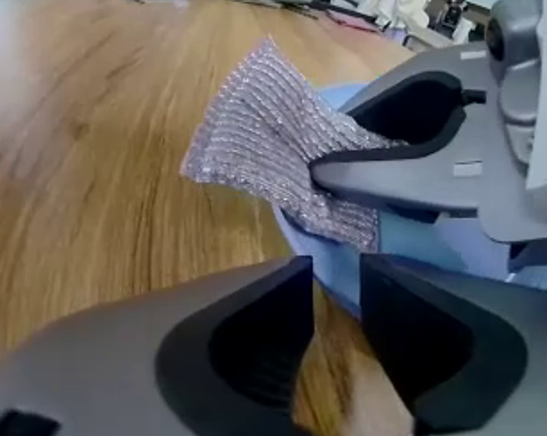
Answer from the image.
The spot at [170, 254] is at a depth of 15 cm.
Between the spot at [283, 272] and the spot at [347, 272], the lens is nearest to the spot at [283, 272].
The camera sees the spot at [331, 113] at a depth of 14 cm.
